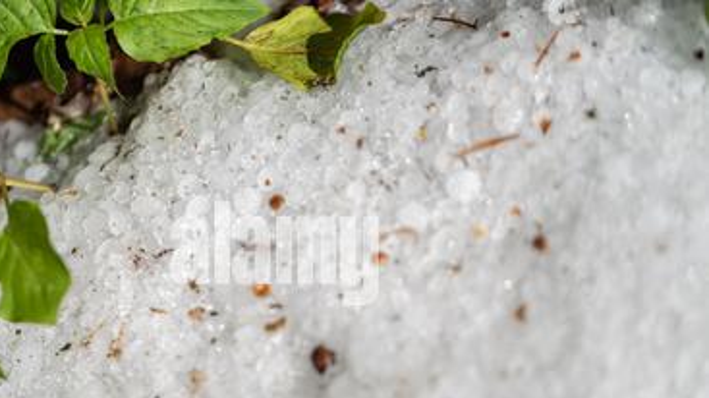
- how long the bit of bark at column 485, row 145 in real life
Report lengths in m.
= 0.022
